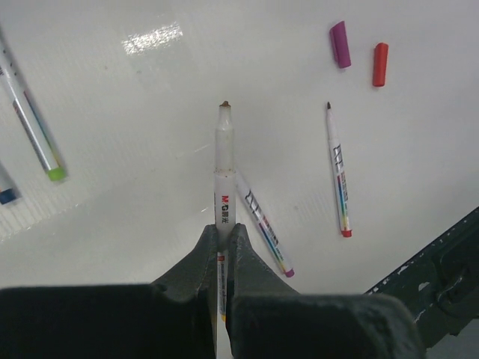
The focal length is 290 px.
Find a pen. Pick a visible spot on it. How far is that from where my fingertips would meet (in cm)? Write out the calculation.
Where the fingertips would meet: pixel (227, 231), depth ~ 14.8 cm
Pen: pixel (334, 146), depth ~ 28.3 cm
Ahead = object depth - fingertip depth = 28.3 - 14.8 = 13.5 cm
Right of the fingertips ~ 9.7 cm
Down from the fingertips ~ -6.0 cm
Distance = sqrt(ahead**2 + right**2 + down**2) = sqrt(13.5**2 + 9.7**2 + (-6.0)**2) = 17.7 cm
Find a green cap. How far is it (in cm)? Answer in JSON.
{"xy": [57, 173], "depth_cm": 20.1}
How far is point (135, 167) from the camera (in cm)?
22.5
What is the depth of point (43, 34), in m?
0.198
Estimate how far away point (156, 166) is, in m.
0.231
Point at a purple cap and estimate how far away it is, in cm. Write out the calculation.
Position in the image: (338, 30)
Edges: (336, 25), (343, 67)
Size in pixels = sqrt((343 - 336)**2 + (67 - 25)**2) = 43 px
True size ~ 3.9 cm
Depth = focal length * true size / size in pixels = 290 * 3.9 / 43 = 26.3 cm
